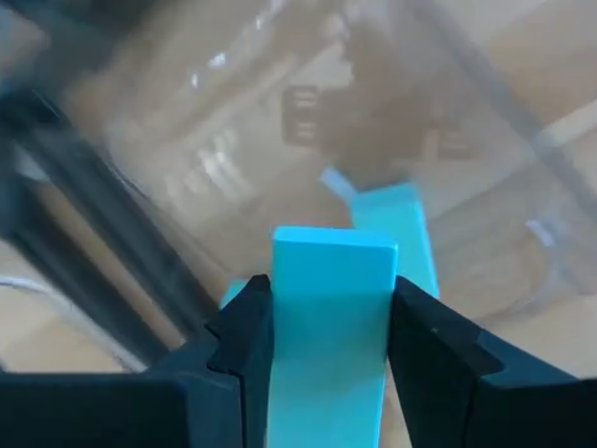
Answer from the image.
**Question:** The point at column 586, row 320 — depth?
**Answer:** 8.4 in

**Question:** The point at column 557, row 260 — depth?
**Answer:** 8.1 in

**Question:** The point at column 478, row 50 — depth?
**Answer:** 7.2 in

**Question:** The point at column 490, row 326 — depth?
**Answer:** 8.9 in

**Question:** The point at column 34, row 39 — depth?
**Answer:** 8.5 in

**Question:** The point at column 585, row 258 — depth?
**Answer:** 8.0 in

